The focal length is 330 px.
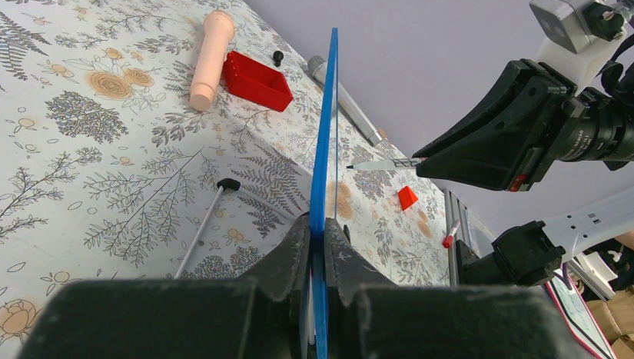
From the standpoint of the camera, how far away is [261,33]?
0.707 meters

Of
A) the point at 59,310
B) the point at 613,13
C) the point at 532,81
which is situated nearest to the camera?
the point at 59,310

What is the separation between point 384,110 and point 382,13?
0.704ft

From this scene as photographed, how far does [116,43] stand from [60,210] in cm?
24.3

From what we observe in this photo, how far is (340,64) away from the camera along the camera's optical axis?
0.790 m

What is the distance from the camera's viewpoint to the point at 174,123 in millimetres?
369

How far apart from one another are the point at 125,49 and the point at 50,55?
3.48 inches

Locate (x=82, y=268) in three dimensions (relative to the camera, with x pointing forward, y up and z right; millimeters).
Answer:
(223, -61, -159)

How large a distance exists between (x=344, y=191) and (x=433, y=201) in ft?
1.039

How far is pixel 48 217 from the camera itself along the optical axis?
23.0 centimetres

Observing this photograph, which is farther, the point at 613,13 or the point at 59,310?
the point at 613,13

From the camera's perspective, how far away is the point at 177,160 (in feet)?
1.108

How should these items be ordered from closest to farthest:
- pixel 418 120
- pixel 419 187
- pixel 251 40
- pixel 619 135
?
1. pixel 619 135
2. pixel 251 40
3. pixel 419 187
4. pixel 418 120

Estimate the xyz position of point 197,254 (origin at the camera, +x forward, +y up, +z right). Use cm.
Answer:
(28.5, -6.5, -10.4)

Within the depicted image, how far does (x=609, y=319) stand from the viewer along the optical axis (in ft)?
7.758

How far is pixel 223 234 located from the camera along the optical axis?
12.43 inches

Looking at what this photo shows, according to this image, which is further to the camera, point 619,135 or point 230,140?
point 230,140

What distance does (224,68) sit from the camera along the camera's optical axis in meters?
0.493

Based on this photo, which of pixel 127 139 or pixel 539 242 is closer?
pixel 127 139

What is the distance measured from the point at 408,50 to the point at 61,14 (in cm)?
62.2

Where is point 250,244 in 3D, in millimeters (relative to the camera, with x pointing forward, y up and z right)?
(328, -65, -66)

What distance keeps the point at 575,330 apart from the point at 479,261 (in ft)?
1.512

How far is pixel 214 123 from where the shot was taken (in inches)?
16.29
